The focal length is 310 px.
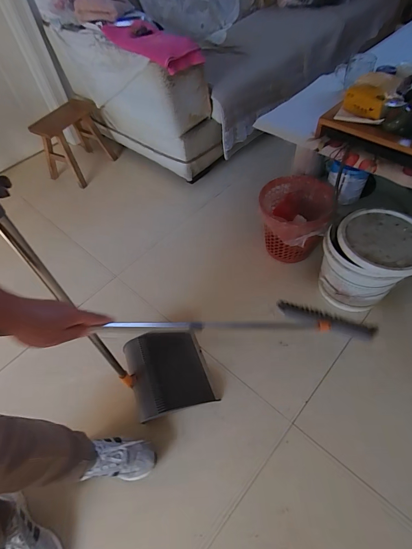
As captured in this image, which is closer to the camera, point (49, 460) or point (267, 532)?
point (49, 460)

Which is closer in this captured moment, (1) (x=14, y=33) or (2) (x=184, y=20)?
(2) (x=184, y=20)

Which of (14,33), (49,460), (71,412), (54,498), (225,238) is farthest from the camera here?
(14,33)

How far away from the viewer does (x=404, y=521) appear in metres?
0.729

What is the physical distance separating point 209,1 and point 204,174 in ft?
2.343

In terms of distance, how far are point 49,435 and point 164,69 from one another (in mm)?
1116

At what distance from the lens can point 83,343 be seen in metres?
1.036

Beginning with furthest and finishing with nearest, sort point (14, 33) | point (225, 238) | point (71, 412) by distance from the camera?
point (14, 33)
point (225, 238)
point (71, 412)

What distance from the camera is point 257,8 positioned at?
1504mm

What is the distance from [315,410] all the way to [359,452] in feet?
0.468

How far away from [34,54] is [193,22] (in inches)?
34.59

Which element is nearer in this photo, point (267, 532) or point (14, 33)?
point (267, 532)

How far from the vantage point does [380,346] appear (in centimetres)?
96.3

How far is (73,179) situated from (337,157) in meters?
1.364

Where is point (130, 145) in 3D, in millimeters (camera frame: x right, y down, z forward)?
(-400, -685, 1646)

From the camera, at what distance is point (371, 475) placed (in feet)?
2.591

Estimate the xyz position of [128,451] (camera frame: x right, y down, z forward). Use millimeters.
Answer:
(-195, 448, 787)

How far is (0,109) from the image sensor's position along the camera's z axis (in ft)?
5.253

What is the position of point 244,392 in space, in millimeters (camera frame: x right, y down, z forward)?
(114, 352, 927)

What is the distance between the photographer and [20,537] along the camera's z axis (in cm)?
69.0

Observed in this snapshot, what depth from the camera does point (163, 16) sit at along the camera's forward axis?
1.275m

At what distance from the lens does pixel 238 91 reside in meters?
1.286

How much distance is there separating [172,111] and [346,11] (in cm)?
90.0
